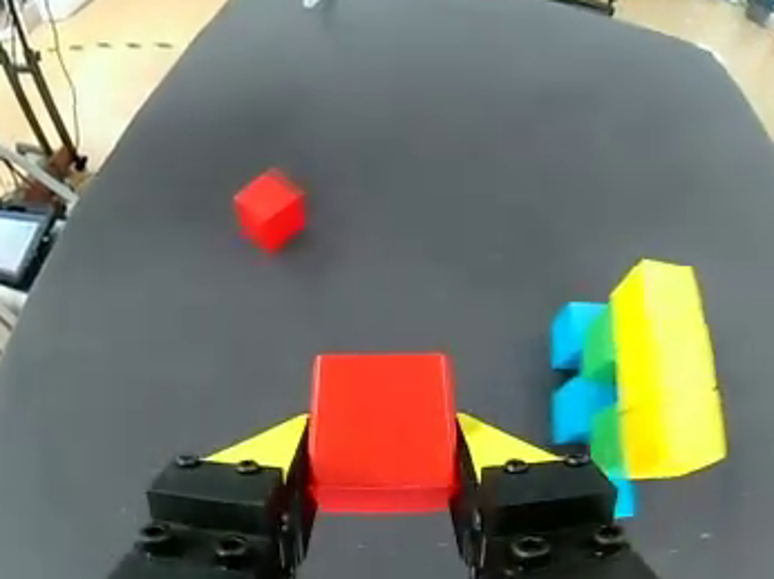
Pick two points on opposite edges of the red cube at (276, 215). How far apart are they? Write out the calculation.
Real size ≈ 4.2 cm
Endpoints: (246, 185), (295, 234)
Size in pixels = √((295 − 246)² + (234 − 185)²) = 69 px
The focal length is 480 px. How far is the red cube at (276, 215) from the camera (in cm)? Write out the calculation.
Depth = focal length × real size / size in pixels = 480 × 4.2 / 69 = 29.2 cm
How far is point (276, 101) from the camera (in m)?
0.366
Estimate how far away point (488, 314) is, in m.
0.268
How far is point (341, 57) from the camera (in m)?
0.411
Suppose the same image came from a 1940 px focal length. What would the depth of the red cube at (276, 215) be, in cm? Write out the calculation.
Depth = focal length × real size / size in pixels = 1940 × 4.2 / 69 = 118.1 cm
